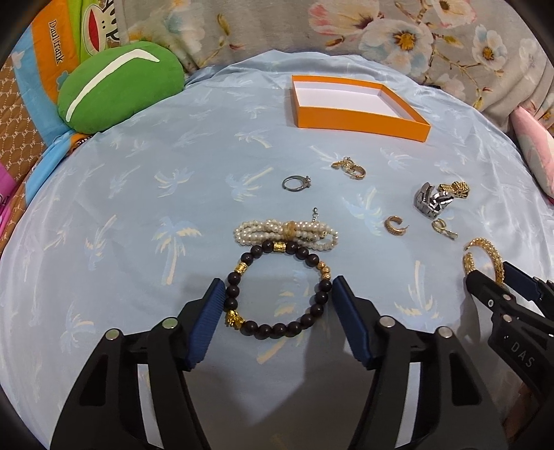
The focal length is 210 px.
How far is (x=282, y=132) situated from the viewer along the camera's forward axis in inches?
9.90

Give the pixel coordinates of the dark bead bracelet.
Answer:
(277,289)

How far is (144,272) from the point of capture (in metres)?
0.129

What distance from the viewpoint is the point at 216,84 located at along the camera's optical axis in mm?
386

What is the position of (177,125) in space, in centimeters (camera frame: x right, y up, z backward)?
(-15.6, 15.5, -27.9)

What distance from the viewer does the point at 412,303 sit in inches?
4.42

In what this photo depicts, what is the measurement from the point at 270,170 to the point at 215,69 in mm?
499

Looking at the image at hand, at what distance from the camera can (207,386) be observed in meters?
0.085

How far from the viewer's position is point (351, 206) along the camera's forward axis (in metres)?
0.168

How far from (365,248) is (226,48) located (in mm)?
598

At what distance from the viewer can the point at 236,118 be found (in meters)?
0.283

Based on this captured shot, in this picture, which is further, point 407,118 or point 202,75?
point 202,75

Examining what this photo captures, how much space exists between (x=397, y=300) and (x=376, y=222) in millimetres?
65

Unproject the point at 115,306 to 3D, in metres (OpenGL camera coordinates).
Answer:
(-0.115, -0.058, -0.110)

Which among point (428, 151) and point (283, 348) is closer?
point (283, 348)

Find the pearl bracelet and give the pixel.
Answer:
[287,233]

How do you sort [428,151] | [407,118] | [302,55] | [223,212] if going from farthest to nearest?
1. [302,55]
2. [407,118]
3. [428,151]
4. [223,212]

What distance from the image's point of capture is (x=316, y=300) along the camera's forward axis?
0.380 feet

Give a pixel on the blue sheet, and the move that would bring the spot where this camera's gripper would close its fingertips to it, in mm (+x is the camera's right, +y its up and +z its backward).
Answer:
(138, 207), offset (-131, 51, -39)

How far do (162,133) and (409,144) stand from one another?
1.195ft
